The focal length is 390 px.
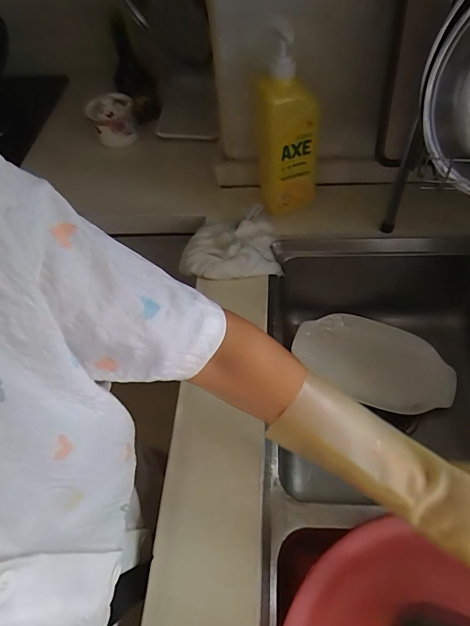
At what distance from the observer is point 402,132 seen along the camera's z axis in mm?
502

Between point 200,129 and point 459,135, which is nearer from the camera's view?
point 459,135

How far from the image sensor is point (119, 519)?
0.346 m

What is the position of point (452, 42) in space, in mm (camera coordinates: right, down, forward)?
(223, -277, 389)

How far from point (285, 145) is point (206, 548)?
0.532m

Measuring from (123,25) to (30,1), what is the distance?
22.4 cm

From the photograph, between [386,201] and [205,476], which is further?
[386,201]

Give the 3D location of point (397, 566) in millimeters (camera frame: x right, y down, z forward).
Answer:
(206, 321, 491)

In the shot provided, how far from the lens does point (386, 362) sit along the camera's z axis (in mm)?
764

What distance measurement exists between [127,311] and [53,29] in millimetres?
863

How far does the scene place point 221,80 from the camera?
2.008ft

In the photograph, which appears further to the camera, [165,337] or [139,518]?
[139,518]

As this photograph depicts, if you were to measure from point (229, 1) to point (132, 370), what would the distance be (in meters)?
0.567

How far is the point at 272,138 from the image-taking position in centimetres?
58.1

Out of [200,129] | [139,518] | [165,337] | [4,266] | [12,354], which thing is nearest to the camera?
[4,266]

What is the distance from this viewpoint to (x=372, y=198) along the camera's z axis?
0.726m

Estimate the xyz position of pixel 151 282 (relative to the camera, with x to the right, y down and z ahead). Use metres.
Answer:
(-0.059, -0.022, 0.279)

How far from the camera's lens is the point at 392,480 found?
0.320m

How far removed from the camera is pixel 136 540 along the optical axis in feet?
1.478

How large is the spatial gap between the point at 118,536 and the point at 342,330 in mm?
573

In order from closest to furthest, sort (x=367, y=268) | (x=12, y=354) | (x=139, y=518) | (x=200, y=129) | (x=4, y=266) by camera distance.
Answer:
(x=4, y=266)
(x=12, y=354)
(x=139, y=518)
(x=367, y=268)
(x=200, y=129)

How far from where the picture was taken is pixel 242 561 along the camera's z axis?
15.95 inches

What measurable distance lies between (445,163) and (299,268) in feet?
0.982
